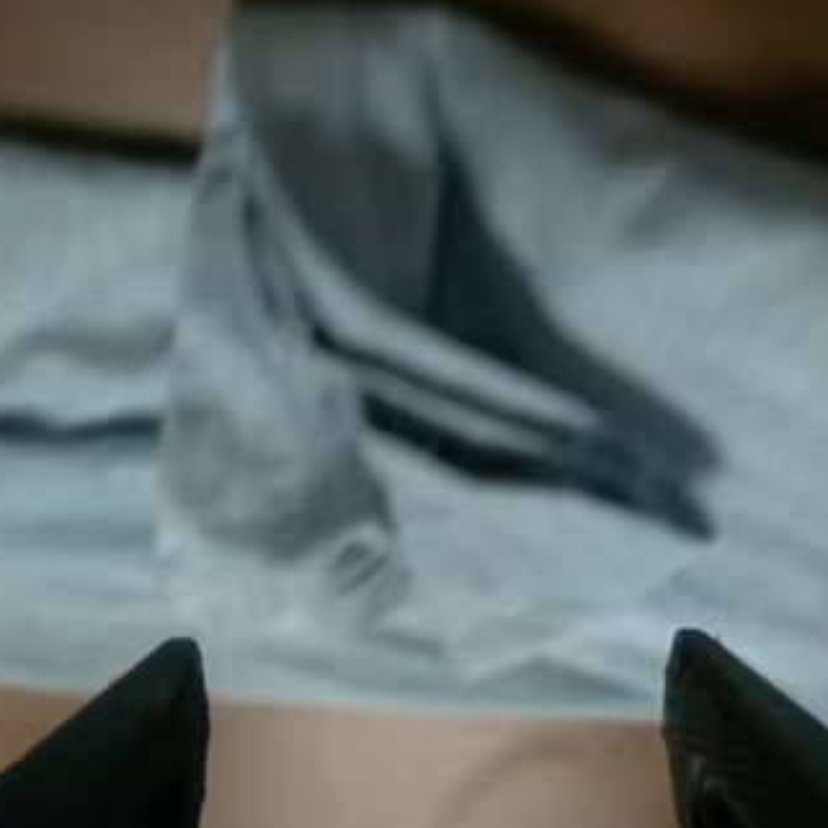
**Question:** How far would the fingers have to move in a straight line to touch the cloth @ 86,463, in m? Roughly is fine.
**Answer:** 0.14 m

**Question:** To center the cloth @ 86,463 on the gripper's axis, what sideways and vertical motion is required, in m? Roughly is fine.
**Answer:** left by 0.08 m and down by 0.03 m

